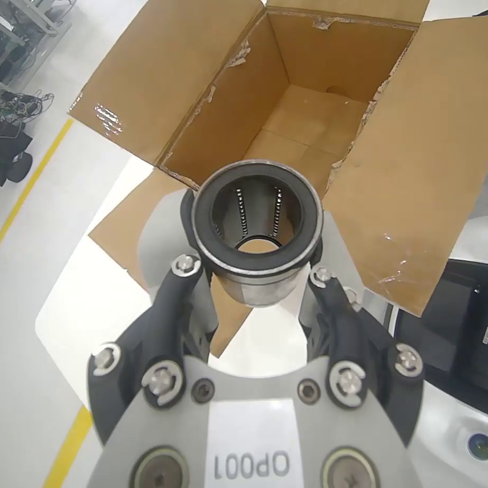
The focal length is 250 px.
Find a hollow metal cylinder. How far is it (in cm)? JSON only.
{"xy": [254, 198], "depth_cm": 12.4}
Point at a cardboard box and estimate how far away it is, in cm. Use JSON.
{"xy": [392, 111], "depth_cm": 24.6}
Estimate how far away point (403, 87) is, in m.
0.250
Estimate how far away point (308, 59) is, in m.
0.425
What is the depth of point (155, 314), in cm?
7.5
